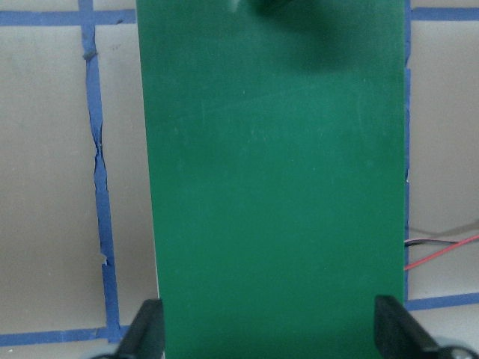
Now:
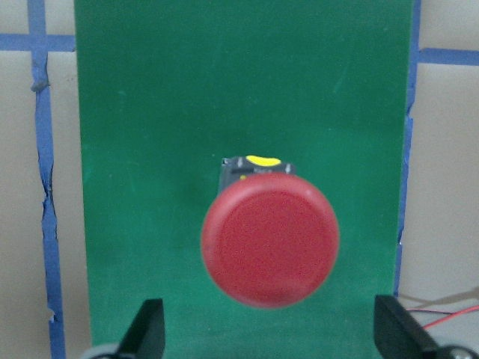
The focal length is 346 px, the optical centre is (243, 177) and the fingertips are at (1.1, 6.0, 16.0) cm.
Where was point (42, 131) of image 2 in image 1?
[92, 94]
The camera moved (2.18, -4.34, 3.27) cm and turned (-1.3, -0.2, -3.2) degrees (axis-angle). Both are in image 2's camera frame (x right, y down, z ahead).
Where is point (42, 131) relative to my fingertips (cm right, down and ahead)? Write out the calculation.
Same point in image 1: (92, 94)
Lens distortion: small
With the camera's turn undone = (92, 94) rotated by (1.3, 0.2, 3.2) degrees = (98, 77)
Parallax in x = 98 - 42 = 56 px
Pixels from centre = 98 - 243 = -145 px
Depth = (focal length · move right - pixels from centre · move ahead) / parallax = (346 · 2.18 - (-145) · 3.27) / 56 = (754.28 - (-474.15)) / 56 = 1228.43 / 56 = 21.9 cm
Right of the camera = (x - centre x) · depth / focal length = (42 - 243) · 21.9 / 346 = -12.7 cm
Down from the camera = (y - centre y) · depth / focal length = (131 - 177) · 21.9 / 346 = -2.9 cm
Offset = (right, down, depth) - fingertips = (-12.7, -2.9, 21.9) - (1.1, 6.0, 16.0) = (-13.8, -8.9, 5.9) cm
Would the fingertips close on that exact spot? no
